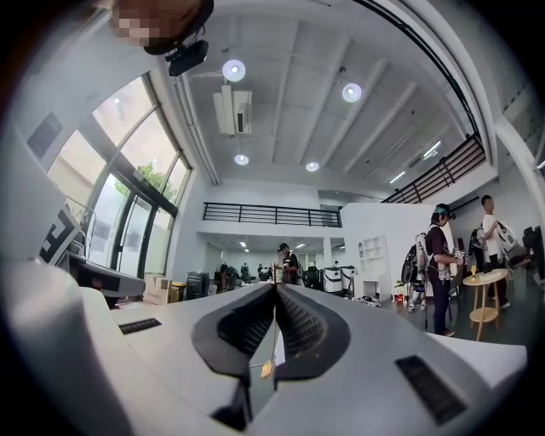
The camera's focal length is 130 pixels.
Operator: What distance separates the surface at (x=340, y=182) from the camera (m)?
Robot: approx. 7.313 m
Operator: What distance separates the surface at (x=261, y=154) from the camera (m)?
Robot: approx. 6.220 m
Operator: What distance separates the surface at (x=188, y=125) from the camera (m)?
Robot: approx. 3.260 m
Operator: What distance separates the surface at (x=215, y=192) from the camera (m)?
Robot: approx. 5.992 m
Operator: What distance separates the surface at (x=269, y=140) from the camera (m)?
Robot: approx. 5.500 m
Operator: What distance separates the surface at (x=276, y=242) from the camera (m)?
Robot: approx. 6.696 m
